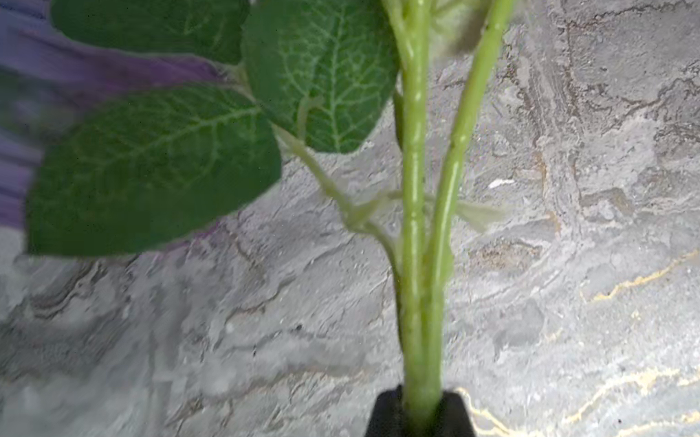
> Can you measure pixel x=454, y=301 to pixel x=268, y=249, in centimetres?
11.2 cm
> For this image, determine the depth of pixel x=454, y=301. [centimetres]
26.0 cm
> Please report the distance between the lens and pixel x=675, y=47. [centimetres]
23.6 cm
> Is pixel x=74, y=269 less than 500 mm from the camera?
yes
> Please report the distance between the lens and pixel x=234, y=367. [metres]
0.286 m
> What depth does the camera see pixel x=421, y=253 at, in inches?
2.6 in
